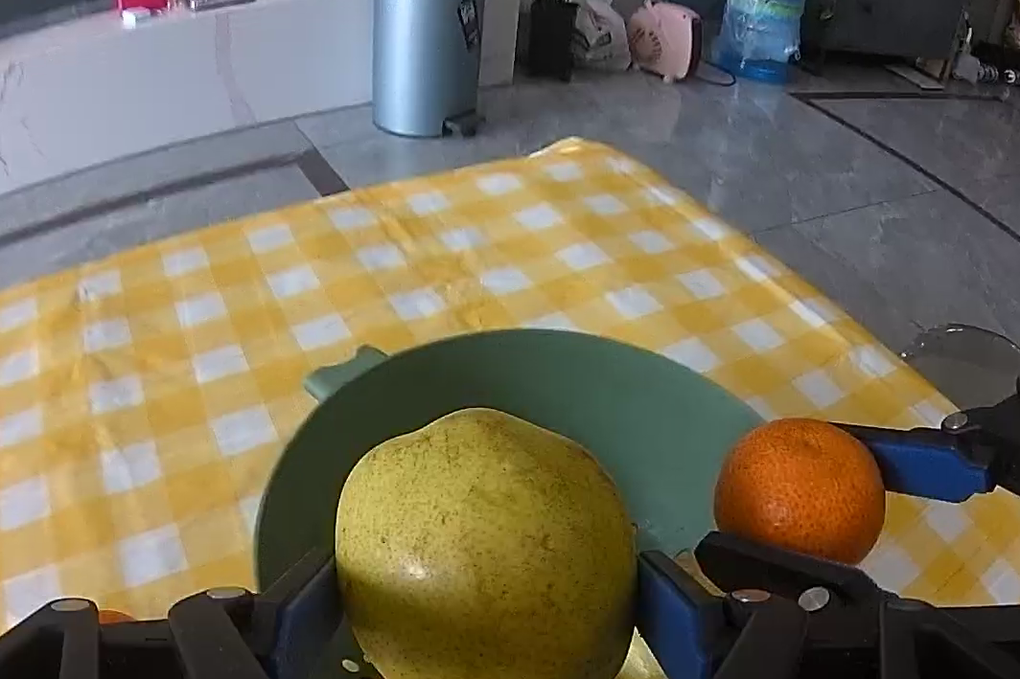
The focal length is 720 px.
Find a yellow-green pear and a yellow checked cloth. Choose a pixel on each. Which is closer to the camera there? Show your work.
Yellow-green pear: at (487, 563), depth ~ 11.8 cm
Yellow checked cloth: at (108, 376), depth ~ 37.0 cm
Depths: 11.8 < 37.0
Closer: yellow-green pear
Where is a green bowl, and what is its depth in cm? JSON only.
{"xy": [549, 376], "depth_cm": 30.5}
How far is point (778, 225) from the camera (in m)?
1.41
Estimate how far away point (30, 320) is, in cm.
39.9
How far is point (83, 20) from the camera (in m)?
1.32
